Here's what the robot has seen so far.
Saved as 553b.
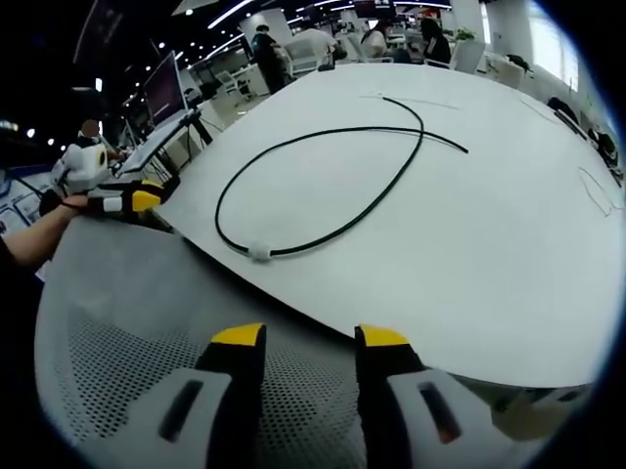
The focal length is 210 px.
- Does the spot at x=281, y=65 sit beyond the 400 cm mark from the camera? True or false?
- False
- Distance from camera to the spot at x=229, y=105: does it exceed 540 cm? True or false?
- False
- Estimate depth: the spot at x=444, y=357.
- In this image, the depth of the spot at x=444, y=357 is roughly 14.2 cm.
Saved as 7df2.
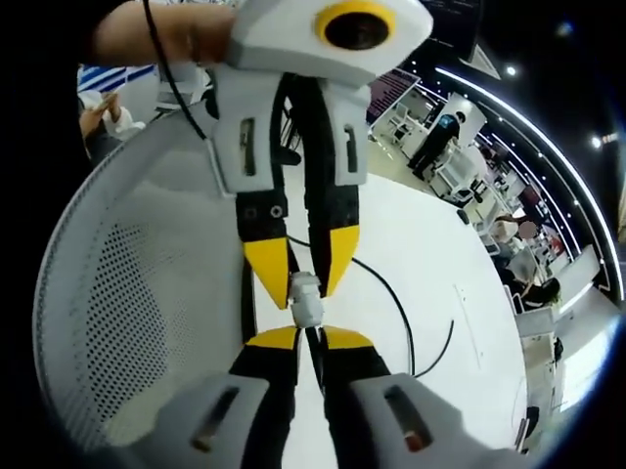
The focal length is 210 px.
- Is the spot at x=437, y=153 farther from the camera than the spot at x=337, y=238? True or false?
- True
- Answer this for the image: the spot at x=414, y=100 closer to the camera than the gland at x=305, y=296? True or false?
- False
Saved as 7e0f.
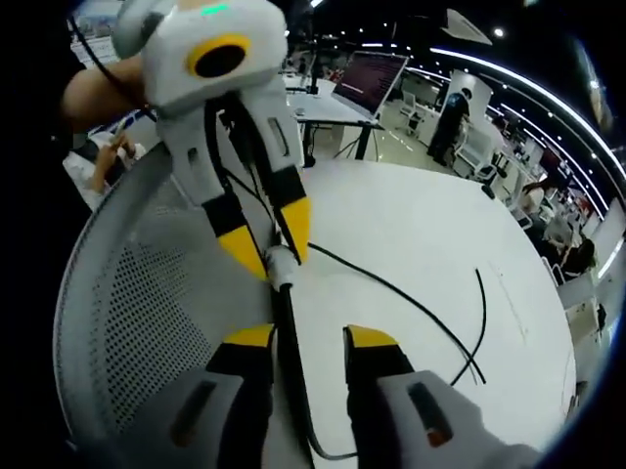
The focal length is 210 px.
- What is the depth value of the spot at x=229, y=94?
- The range from the camera to the spot at x=229, y=94 is 9.8 cm.
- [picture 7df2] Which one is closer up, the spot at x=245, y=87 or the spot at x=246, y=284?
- Comparing the spot at x=245, y=87 and the spot at x=246, y=284, the smaller distance from the camera belongs to the spot at x=245, y=87.
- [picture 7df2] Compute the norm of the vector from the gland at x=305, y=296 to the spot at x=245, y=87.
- From the gland at x=305, y=296 to the spot at x=245, y=87 it is 10.9 cm.
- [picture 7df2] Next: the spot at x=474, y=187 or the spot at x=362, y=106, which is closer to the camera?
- In the comparison between the spot at x=474, y=187 and the spot at x=362, y=106, the closer to the camera is the spot at x=362, y=106.
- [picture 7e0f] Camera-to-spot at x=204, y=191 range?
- From the look of it, the spot at x=204, y=191 is 10.6 cm from the camera.
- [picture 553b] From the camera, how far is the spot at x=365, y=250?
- The z-distance from the camera to the spot at x=365, y=250 is 23.3 cm.
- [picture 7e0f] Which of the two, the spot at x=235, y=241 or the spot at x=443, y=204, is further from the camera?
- Between the spot at x=443, y=204 and the spot at x=235, y=241, the one that lies farther from the camera is the spot at x=443, y=204.
